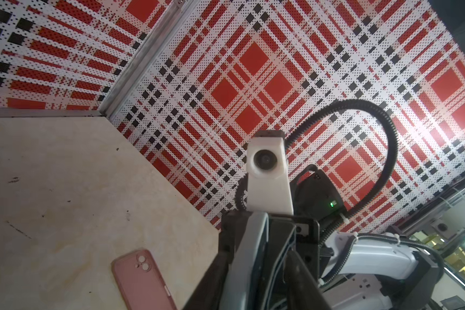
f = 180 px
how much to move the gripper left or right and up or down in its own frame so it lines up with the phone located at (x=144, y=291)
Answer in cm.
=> Shift 21.7 cm left and 28.6 cm down.
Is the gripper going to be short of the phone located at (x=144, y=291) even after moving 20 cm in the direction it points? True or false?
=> False
